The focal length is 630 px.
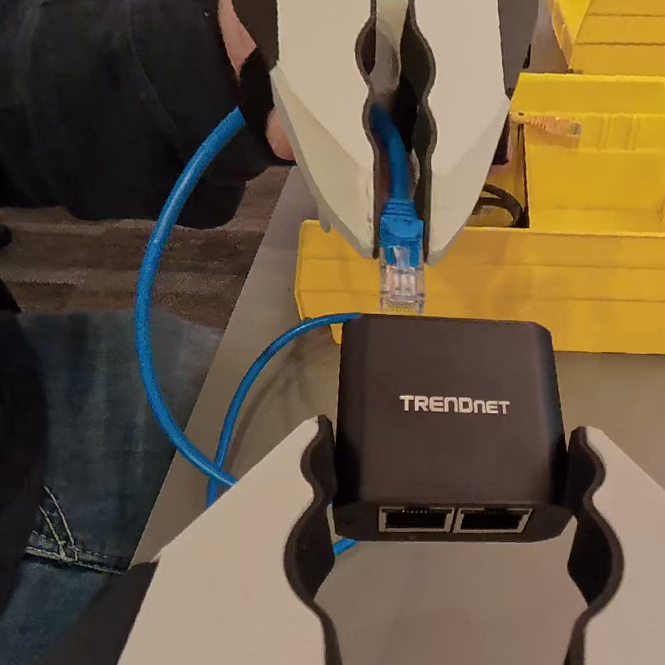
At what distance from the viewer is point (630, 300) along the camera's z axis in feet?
1.296

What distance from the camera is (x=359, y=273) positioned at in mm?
423

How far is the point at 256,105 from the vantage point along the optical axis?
23.8cm

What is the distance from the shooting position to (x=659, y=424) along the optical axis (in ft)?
1.255

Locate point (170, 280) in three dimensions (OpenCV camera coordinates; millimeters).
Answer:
(-383, -93, 1794)

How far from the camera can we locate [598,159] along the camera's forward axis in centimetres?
54.4

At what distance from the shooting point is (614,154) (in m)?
0.539

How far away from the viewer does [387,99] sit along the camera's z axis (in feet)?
0.823

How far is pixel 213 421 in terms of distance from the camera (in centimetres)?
43.6

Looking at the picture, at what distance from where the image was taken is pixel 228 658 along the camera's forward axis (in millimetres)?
73
